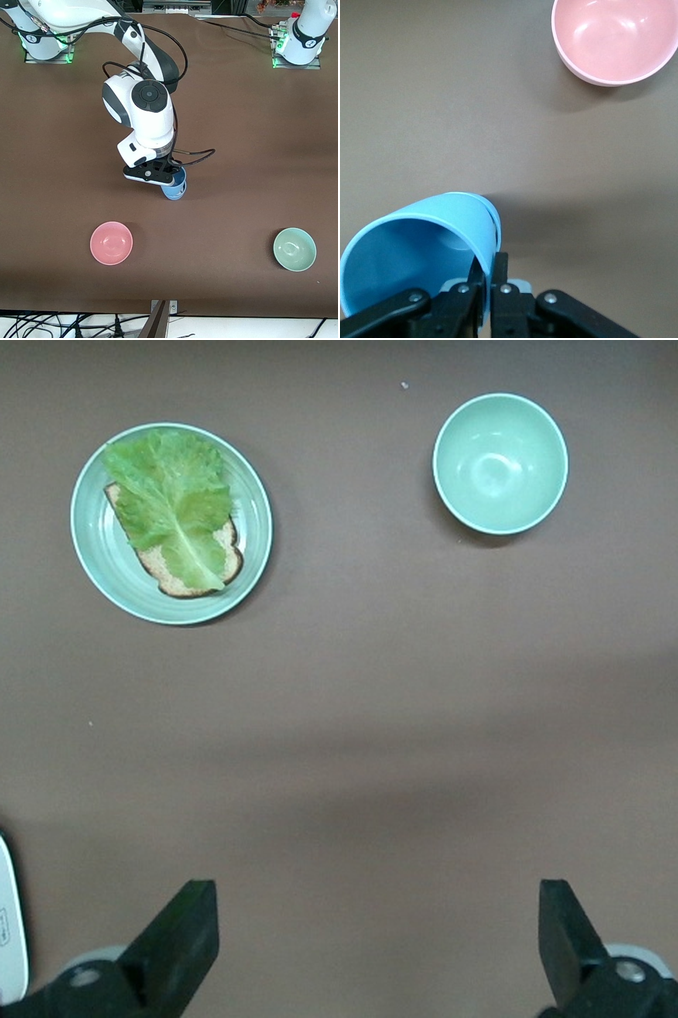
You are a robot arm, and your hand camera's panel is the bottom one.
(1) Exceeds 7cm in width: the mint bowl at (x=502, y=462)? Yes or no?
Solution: yes
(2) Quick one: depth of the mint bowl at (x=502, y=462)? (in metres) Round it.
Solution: 0.57m
